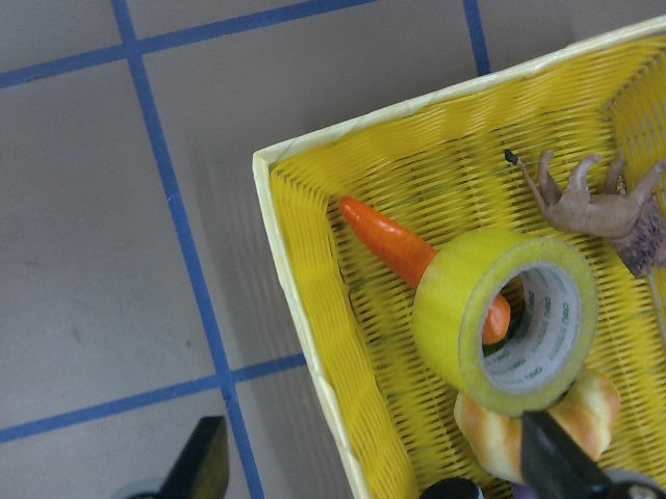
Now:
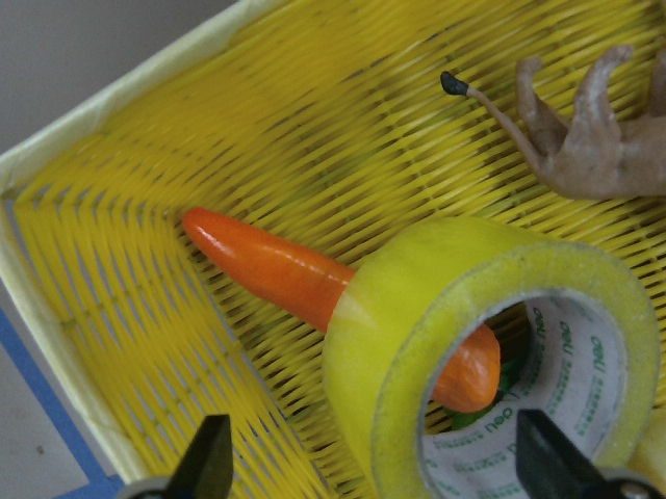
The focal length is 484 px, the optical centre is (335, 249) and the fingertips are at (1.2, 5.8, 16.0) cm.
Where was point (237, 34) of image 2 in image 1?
[421, 109]
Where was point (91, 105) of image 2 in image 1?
[340, 127]
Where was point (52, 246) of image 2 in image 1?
[281, 200]
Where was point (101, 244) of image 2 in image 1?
[299, 206]
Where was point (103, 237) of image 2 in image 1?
[300, 202]
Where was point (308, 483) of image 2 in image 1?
[374, 388]
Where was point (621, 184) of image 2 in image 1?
[587, 225]
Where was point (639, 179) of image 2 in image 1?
[596, 224]
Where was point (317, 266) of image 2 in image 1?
[417, 243]
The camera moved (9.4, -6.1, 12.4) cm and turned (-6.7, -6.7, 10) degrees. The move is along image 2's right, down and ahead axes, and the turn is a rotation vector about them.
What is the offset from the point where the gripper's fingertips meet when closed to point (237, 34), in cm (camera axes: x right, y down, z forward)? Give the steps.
In image 1: (421, 109)
Lens distortion: small
Corrected for the turn = (421, 109) rotated by (6.7, 6.7, -10) degrees = (453, 22)
Disparity in x = 453 - 237 = 216 px
Pixels from centre = 453 - 335 = 118 px
Depth = (focal length * move right - pixels from centre * move ahead) / disparity = (484 * 9.4 - 118 * 12.4) / 216 = (4549.6 - 1463.2) / 216 = 3086.4 / 216 = 14.3 cm
Right of the camera = (x - centre x) * depth / focal length = (237 - 335) * 14.3 / 484 = -2.9 cm
Down from the camera = (y - centre y) * depth / focal length = (34 - 249) * 14.3 / 484 = -6.4 cm
From the fingertips = (right, down, depth) - fingertips = (-2.9, -6.4, 14.3) - (1.2, 5.8, 16.0) = (-4.1, -12.2, -1.7) cm
Would closing now pinch that exact spot? no
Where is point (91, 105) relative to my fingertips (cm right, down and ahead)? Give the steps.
In image 1: (340, 127)
Lens distortion: small
Corrected for the turn = (340, 127) rotated by (6.7, 6.7, -10) degrees = (371, 60)
Disparity in x = 371 - 91 = 280 px
Pixels from centre = 371 - 335 = 36 px
Depth = (focal length * move right - pixels from centre * move ahead) / disparity = (484 * 9.4 - 36 * 12.4) / 280 = (4549.6 - 446.4) / 280 = 4103.2 / 280 = 14.7 cm
Right of the camera = (x - centre x) * depth / focal length = (91 - 335) * 14.7 / 484 = -7.4 cm
Down from the camera = (y - centre y) * depth / focal length = (105 - 249) * 14.7 / 484 = -4.4 cm
From the fingertips = (right, down, depth) - fingertips = (-7.4, -4.4, 14.7) - (1.2, 5.8, 16.0) = (-8.6, -10.2, -1.3) cm
Would closing now pinch that exact spot? no
